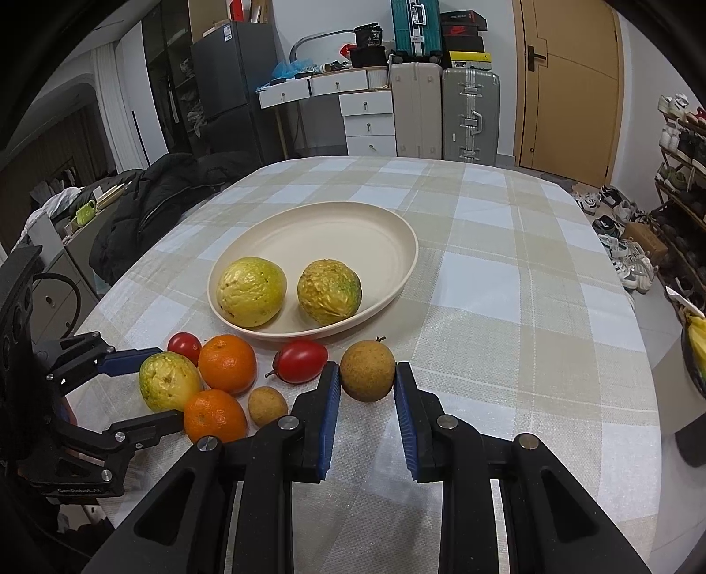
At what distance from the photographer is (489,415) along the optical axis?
15.0cm

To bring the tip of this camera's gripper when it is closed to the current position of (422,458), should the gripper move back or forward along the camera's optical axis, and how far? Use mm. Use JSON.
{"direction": "back", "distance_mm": 64}

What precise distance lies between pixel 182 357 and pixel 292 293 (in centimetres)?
11.8

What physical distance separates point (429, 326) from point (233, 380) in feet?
0.484

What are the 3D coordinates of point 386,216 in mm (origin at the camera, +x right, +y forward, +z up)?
(23, 290, 100)

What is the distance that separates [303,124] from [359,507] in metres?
2.639

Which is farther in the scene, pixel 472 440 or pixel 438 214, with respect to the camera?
pixel 438 214

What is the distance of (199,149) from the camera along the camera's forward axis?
2.053 metres

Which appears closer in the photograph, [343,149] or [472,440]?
[472,440]

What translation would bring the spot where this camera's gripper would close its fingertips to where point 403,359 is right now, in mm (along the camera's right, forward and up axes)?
(26, 58, -1)

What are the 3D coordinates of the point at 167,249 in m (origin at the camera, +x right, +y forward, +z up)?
(-0.338, 0.366, 0.096)

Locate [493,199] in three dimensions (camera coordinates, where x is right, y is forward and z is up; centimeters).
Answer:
(19.9, 36.2, 16.4)

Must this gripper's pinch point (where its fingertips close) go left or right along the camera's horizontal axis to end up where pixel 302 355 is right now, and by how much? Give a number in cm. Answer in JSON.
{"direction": "left", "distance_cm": 4.2}

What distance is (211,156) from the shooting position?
802 millimetres

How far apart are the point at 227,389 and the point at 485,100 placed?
6.075 feet

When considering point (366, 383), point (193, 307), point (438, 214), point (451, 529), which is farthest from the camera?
point (438, 214)

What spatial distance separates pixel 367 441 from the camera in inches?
5.85

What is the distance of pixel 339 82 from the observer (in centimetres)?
137.0

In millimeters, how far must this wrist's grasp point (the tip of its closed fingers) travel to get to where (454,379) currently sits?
74

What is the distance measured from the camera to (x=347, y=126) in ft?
5.447

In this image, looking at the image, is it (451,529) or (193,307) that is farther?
(193,307)

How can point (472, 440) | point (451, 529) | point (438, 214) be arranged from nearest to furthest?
point (451, 529)
point (472, 440)
point (438, 214)

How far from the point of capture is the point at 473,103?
1.227 m

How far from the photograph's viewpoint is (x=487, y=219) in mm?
318

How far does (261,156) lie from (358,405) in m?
2.345

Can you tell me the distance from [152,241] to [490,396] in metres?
0.873

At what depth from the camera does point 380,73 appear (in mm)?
1301
